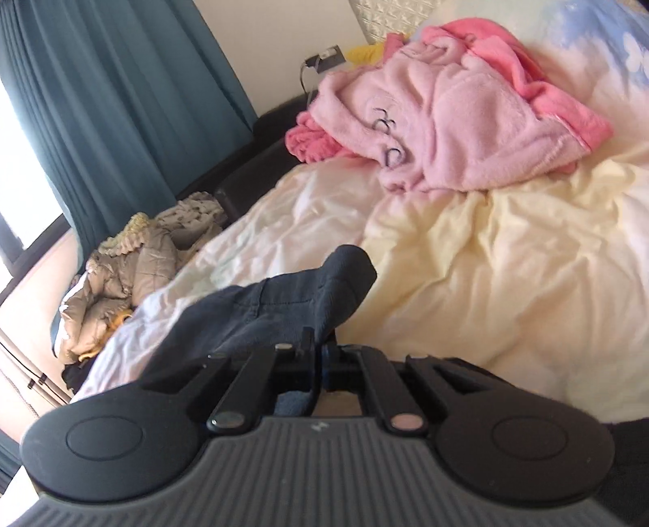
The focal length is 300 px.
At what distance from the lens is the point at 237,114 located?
1583 mm

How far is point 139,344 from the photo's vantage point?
323mm

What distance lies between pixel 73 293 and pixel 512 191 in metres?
1.14

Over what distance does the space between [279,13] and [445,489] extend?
60.71 inches

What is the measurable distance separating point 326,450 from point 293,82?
157.4 centimetres

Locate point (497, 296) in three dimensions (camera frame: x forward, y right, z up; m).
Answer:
(0.190, 0.129, -0.026)

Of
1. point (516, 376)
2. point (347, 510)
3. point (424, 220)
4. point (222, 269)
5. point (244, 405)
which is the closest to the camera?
point (347, 510)

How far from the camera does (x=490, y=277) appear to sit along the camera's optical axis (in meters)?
0.21

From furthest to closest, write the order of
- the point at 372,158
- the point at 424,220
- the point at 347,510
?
the point at 372,158, the point at 424,220, the point at 347,510

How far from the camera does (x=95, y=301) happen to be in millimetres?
820

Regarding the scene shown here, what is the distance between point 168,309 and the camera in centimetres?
37.0

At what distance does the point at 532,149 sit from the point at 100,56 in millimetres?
1758

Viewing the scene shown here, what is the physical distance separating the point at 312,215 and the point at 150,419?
1.201ft

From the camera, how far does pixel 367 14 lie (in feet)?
2.49

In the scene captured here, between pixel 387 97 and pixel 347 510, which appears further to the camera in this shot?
pixel 387 97

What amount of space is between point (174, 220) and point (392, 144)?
2.993 feet

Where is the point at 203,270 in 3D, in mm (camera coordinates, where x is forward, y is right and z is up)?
(424, -170, -15)

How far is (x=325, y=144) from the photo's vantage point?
55.6 centimetres

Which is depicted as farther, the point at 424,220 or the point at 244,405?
the point at 424,220

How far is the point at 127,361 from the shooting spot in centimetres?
30.4

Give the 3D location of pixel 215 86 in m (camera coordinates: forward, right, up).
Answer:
(1.445, -0.580, 0.988)

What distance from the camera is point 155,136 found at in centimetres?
126.8

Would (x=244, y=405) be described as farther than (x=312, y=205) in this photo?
No
